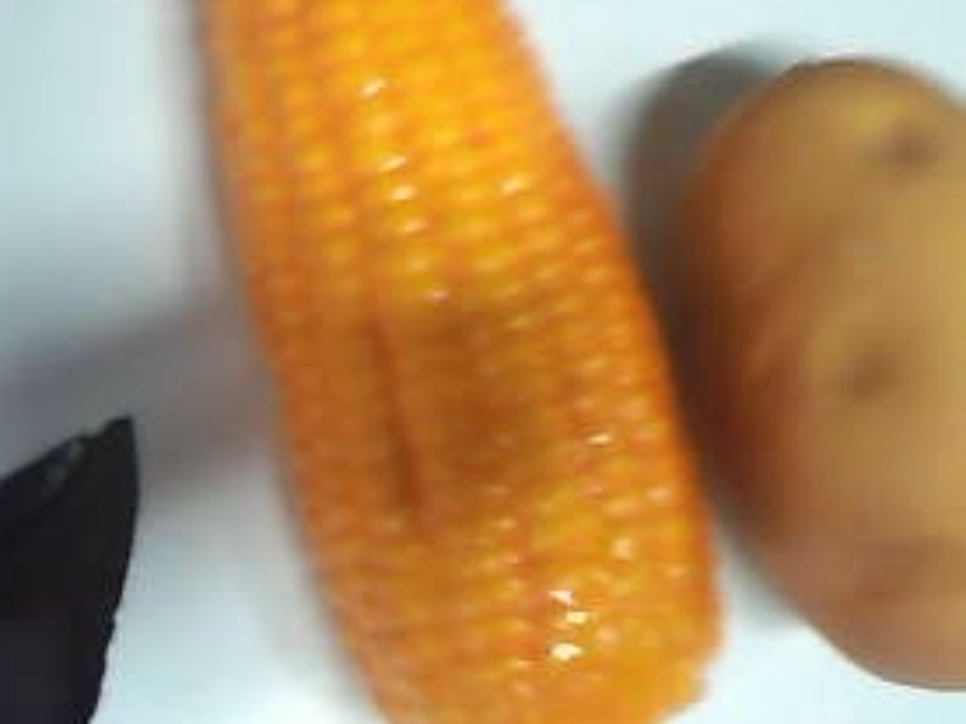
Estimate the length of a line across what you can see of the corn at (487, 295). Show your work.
Physical span ≈ 4.8 cm
Opposite edges: (266, 353), (629, 259)
Span in pixels = √((629 - 266)² + (353 - 259)²) = 375 px
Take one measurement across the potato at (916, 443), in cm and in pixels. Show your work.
Physical span ≈ 8.7 cm
Opposite edges: (880, 63), (939, 683)
Span in pixels = √((939 - 880)² + (683 - 63)²) = 623 px
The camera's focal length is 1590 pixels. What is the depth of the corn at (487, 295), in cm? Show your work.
Distance = focal length · physical span / span in pixels = 1590 · 4.8 / 375 = 20.4 cm
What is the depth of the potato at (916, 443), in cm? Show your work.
Distance = focal length · physical span / span in pixels = 1590 · 8.7 / 623 = 22.2 cm
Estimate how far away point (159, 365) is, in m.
0.229
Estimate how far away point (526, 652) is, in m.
0.193
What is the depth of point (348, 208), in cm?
19.7
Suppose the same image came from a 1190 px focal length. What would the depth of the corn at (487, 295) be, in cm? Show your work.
Distance = focal length · physical span / span in pixels = 1190 · 4.8 / 375 = 15.2 cm
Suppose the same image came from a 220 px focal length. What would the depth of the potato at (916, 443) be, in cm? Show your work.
Distance = focal length · physical span / span in pixels = 220 · 8.7 / 623 = 3.1 cm
